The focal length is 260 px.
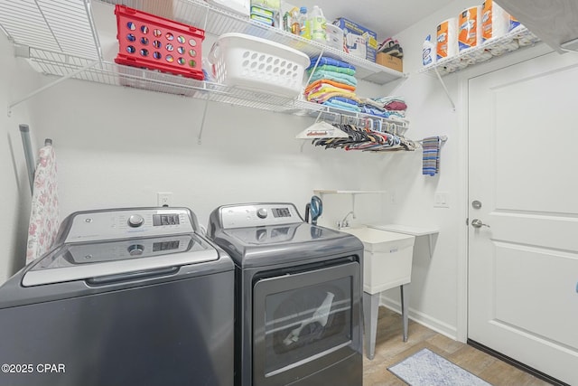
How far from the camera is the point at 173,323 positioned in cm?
86

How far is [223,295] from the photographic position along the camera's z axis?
96cm

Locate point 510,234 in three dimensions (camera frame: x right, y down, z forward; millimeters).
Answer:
(1573, 295, 1838)

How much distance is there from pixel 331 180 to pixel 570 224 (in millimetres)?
1587

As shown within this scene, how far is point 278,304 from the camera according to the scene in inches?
45.1

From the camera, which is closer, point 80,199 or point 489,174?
point 80,199

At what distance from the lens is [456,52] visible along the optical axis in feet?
6.18

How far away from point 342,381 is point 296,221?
93cm

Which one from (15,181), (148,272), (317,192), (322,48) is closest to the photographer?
(148,272)

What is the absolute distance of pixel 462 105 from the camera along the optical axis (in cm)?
208

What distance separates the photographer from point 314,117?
2.24 meters

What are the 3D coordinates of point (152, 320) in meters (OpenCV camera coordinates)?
(-0.44, 0.41, 0.83)

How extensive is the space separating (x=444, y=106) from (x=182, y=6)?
2.10 metres

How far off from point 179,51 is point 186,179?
0.76 meters

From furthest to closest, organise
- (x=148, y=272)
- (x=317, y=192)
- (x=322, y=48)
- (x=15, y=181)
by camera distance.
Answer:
(x=317, y=192) → (x=322, y=48) → (x=15, y=181) → (x=148, y=272)

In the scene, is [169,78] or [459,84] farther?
[459,84]

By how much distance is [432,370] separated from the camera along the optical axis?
176 cm

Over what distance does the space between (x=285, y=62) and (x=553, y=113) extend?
172 cm

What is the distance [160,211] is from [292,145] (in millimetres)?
1174

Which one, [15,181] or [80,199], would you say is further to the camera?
[80,199]

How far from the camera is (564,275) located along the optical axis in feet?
5.28

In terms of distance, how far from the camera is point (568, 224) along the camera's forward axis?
158 cm

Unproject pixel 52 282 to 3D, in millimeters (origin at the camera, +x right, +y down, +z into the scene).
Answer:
(-670, 253, 734)
